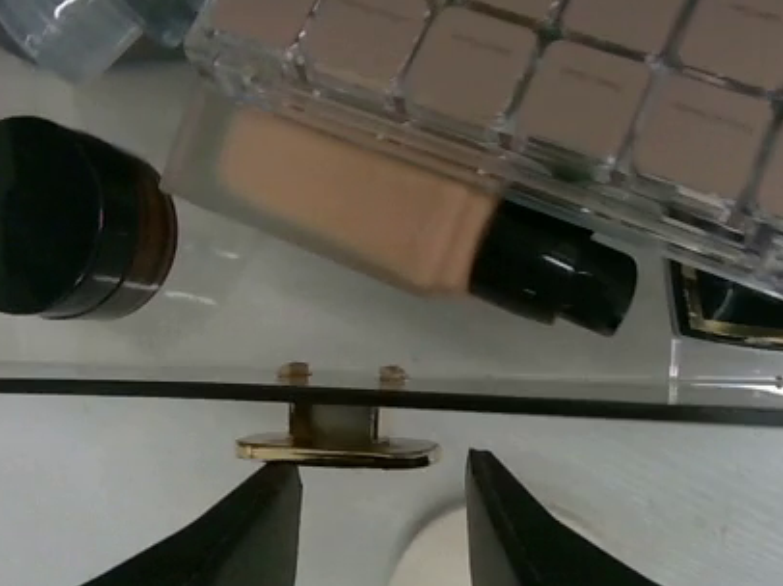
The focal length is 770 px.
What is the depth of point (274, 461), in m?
0.14
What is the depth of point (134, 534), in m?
0.30
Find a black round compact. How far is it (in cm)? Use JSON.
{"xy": [54, 222], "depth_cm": 17.0}
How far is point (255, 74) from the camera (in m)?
0.14
